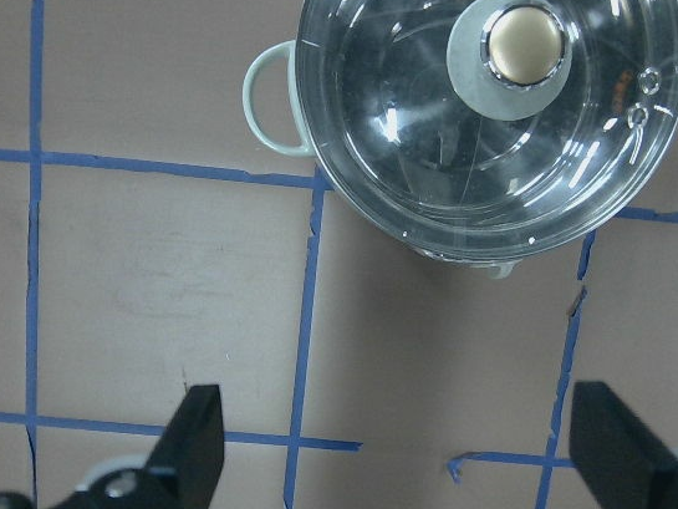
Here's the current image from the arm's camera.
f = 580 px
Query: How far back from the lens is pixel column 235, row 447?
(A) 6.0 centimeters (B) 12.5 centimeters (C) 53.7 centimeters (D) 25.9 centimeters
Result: C
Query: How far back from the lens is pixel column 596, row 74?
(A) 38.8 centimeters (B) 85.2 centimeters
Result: A
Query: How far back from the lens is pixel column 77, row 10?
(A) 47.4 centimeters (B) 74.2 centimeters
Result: A
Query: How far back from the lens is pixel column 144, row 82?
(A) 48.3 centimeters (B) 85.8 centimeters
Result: A
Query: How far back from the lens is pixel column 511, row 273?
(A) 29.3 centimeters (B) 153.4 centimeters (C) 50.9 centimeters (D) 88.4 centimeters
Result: C
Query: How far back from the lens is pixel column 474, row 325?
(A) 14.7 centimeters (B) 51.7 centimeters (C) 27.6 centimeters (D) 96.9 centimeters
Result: B
